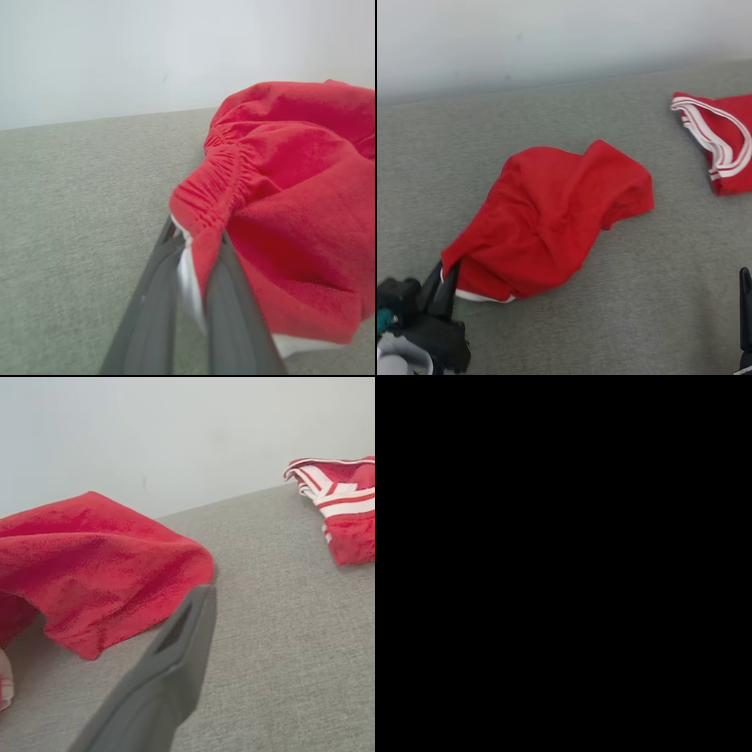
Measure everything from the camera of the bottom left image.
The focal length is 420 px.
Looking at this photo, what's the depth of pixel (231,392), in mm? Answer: 573mm
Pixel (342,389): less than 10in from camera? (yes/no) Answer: no
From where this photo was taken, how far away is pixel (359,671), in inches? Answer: 7.7in
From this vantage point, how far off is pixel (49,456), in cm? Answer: 64.1cm
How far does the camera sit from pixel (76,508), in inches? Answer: 11.1in
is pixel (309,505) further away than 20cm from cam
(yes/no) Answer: yes
